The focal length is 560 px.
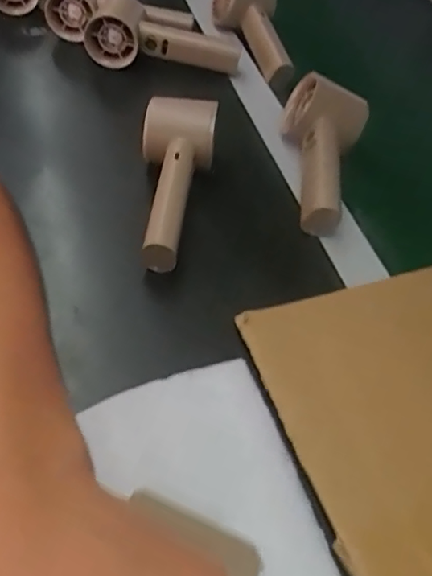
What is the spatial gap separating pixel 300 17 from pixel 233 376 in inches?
42.76

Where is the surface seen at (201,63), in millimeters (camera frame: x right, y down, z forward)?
(-15, -231, 558)

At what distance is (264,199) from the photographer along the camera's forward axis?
1.531 ft

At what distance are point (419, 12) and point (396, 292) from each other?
641 millimetres

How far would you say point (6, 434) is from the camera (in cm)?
20.7

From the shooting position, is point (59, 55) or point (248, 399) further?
point (59, 55)

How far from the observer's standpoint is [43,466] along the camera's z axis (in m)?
0.200

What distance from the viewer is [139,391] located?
326 mm

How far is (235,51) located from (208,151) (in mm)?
174

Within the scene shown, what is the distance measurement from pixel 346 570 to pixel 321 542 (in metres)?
0.016

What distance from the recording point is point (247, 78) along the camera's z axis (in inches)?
22.89

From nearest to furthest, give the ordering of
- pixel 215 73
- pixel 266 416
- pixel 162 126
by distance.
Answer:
pixel 266 416 → pixel 162 126 → pixel 215 73

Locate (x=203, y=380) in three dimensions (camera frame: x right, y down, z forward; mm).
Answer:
(-8, 53, 335)

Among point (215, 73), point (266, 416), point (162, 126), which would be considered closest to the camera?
point (266, 416)

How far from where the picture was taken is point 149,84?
0.569 m

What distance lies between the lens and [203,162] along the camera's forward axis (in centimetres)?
44.0

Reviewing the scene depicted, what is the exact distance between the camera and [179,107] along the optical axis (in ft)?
1.444

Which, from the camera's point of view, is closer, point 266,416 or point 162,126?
point 266,416

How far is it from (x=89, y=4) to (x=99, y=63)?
0.218 ft

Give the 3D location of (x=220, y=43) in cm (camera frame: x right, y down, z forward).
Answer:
(0.4, -24.8, 55.0)

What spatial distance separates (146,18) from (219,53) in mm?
94

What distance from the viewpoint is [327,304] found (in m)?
0.383

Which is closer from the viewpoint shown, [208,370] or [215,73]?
[208,370]
